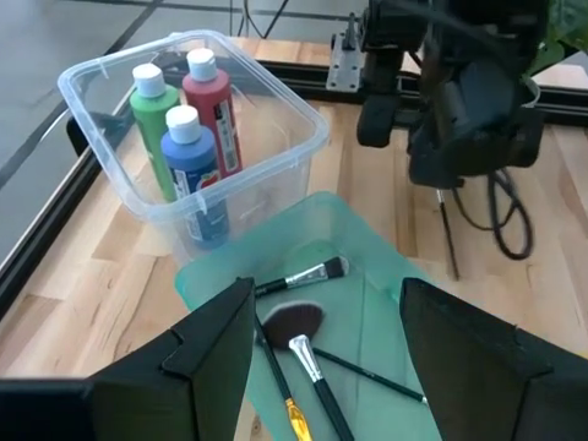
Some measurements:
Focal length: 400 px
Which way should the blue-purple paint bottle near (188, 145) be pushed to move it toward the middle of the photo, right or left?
right
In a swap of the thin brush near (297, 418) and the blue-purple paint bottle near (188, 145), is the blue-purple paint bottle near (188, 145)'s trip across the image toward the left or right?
right
